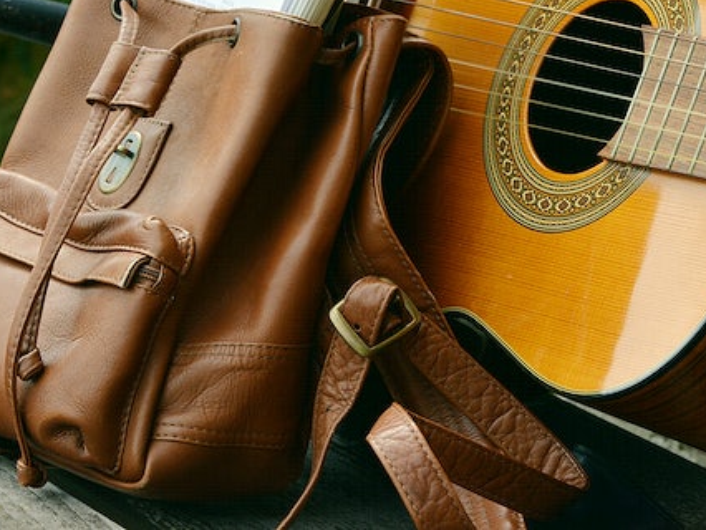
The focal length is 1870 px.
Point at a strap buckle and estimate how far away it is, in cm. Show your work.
Pixel: (383, 343)
Edge pixels: (338, 333), (420, 320)
Apparent size = sqrt((420 - 338)^2 + (333 - 320)^2) = 83 px
Physical size ≈ 3.6 cm
Distance from the camera = focal length * physical size / apparent size = 1870 * 3.6 / 83 = 81.1 cm
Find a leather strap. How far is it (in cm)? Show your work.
Pixel: (423, 360)
Edge pixels: (410, 42), (469, 525)
Apparent size = sqrt((469 - 410)^2 + (525 - 42)^2) = 487 px
Physical size ≈ 21.9 cm
Distance from the camera = focal length * physical size / apparent size = 1870 * 21.9 / 487 = 84.1 cm
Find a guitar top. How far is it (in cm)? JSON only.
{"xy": [575, 57], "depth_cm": 93.4}
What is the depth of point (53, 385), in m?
0.832
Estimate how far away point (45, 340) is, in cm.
84.2
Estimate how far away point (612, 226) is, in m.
0.860
